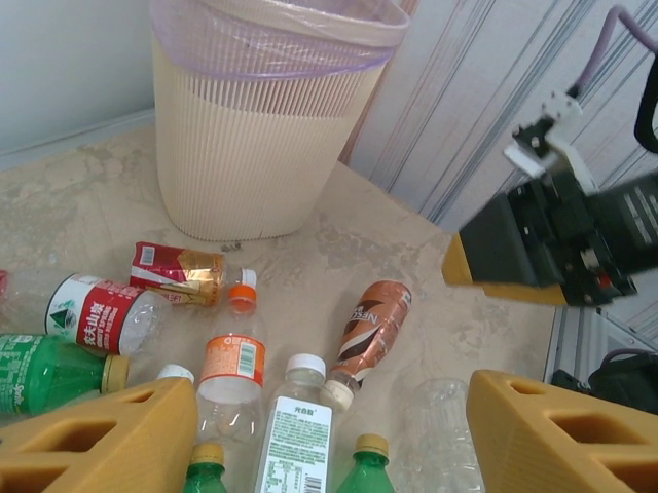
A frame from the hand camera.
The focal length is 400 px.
To stop the green bottle at pixel (x=368, y=478) from being pushed sideways into the orange-capped bottle at pixel (x=229, y=394), which side of the green bottle at pixel (x=368, y=478) should a stopper go on, right or left, as the camera sees it?
Answer:
Left.
Which way should the gripper move sideways to bump into the orange-capped bottle at pixel (x=229, y=394), left or right, from the camera's view?
Answer:
Left.
